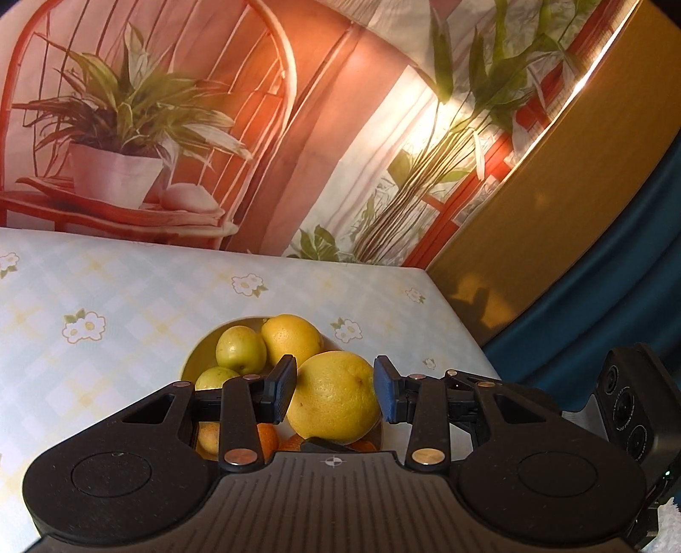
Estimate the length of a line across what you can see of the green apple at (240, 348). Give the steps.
True span ≈ 4.4 cm
Endpoints: (218, 340), (266, 359)
Span in pixels = √((266 − 218)² + (359 − 340)²) = 52 px
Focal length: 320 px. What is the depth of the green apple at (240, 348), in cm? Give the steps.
Distance from the camera = focal length × true span ÷ span in pixels = 320 × 4.4 ÷ 52 = 27.1 cm
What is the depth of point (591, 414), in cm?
65.0
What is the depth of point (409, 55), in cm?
34.3
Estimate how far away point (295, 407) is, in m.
0.150
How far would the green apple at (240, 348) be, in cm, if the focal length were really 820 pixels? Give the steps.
Distance from the camera = focal length × true span ÷ span in pixels = 820 × 4.4 ÷ 52 = 69.4 cm
